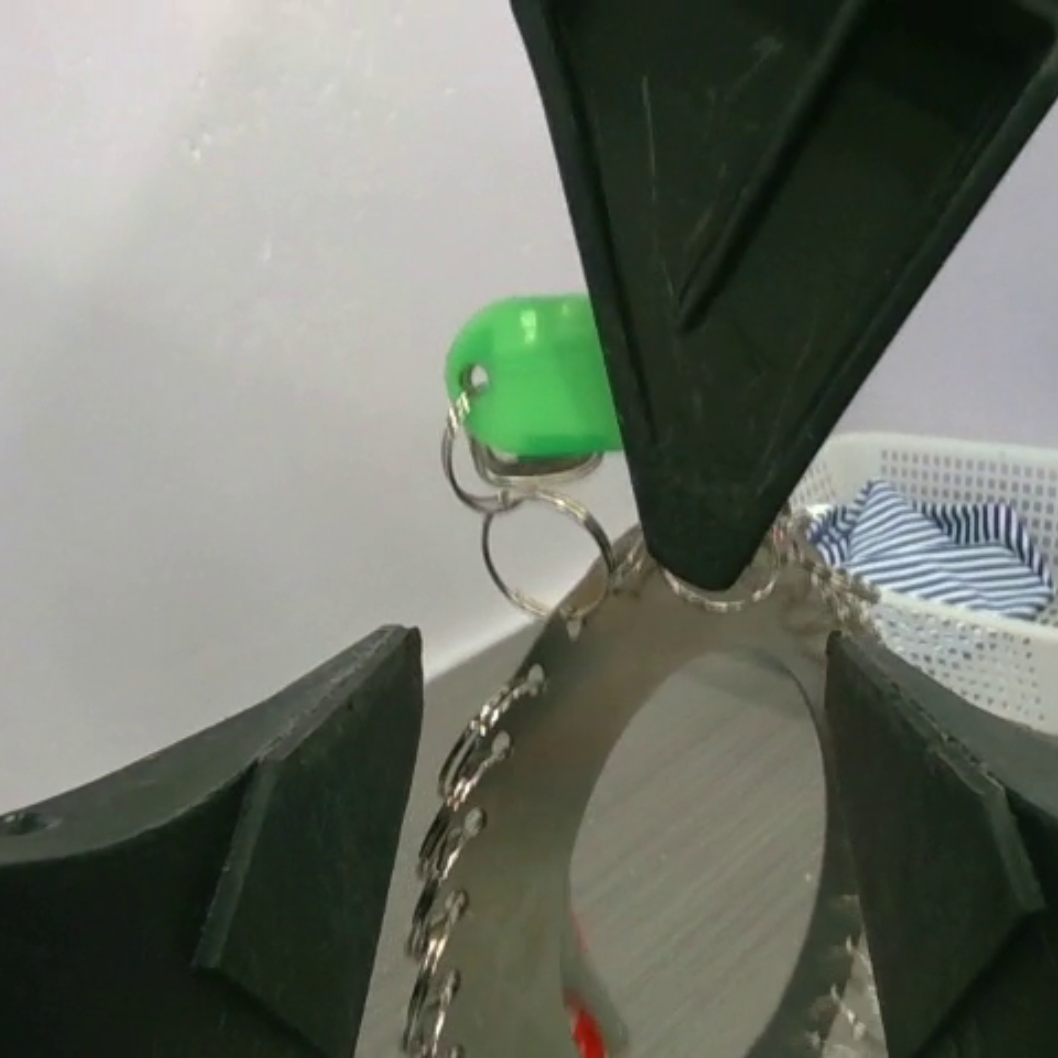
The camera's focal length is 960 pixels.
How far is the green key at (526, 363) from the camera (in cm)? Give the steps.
True span ~ 2.2 cm
Endpoints: (517, 297), (540, 456)
Span in the image = sqrt((540 - 517)**2 + (456 - 297)**2) = 161 px
Distance from the camera = focal length * true span / span in the image = 960 * 2.2 / 161 = 13.1 cm
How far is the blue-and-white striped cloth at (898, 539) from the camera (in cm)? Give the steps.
True span ~ 19.4 cm
Endpoints: (816, 523), (1047, 569)
Span in the image = sqrt((1047 - 816)**2 + (569 - 523)**2) = 236 px
Distance from the camera = focal length * true span / span in the image = 960 * 19.4 / 236 = 78.9 cm
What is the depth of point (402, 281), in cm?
79.2
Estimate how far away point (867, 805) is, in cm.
12.2
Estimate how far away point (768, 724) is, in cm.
69.9
